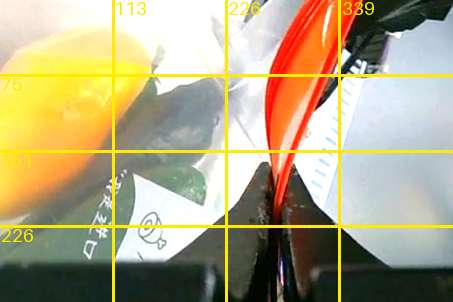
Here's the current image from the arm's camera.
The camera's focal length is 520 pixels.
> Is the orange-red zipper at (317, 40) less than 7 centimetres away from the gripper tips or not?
Yep
